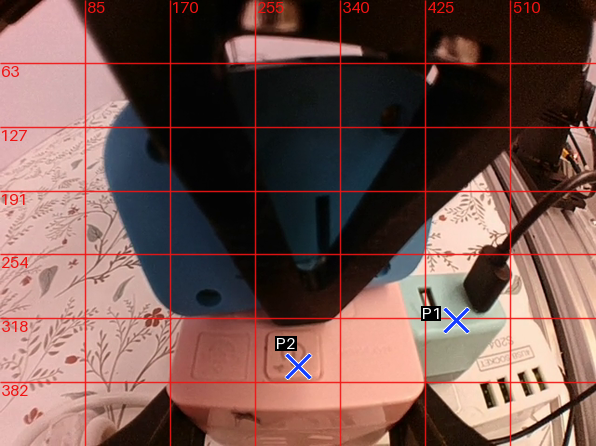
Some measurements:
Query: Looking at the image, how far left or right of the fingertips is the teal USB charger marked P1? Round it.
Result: 5 centimeters right
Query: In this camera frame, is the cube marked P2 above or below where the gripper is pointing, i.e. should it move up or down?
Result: up
